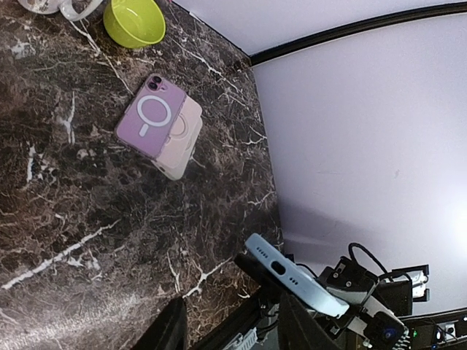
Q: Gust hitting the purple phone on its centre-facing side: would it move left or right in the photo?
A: left
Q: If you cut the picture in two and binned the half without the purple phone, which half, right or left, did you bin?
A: right
